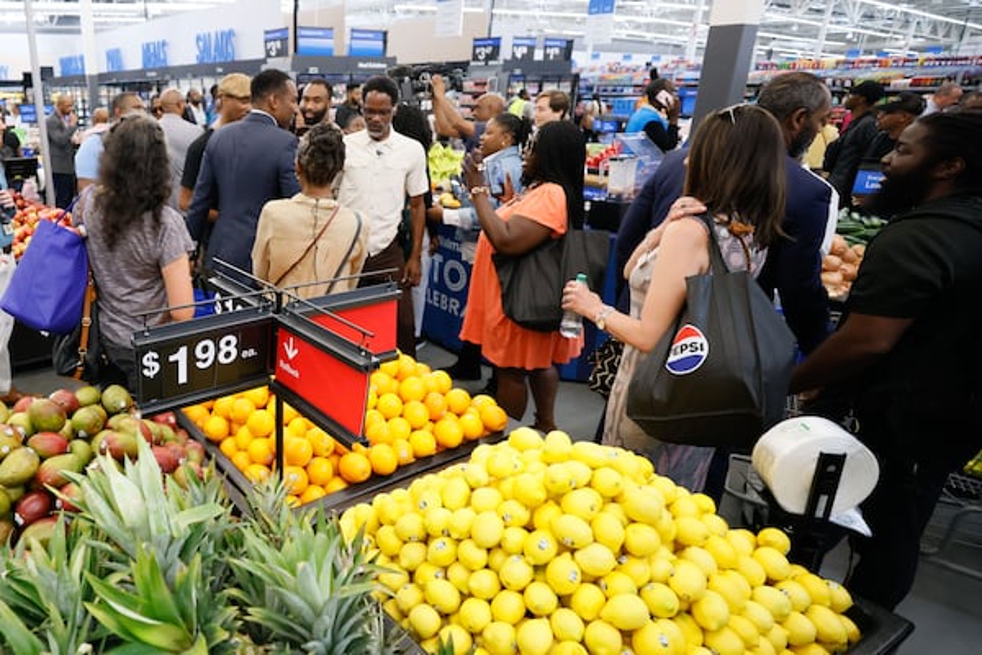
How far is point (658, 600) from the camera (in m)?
1.277
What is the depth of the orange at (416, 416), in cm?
226.2
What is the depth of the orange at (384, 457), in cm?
204.9
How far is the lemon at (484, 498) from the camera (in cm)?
143.6
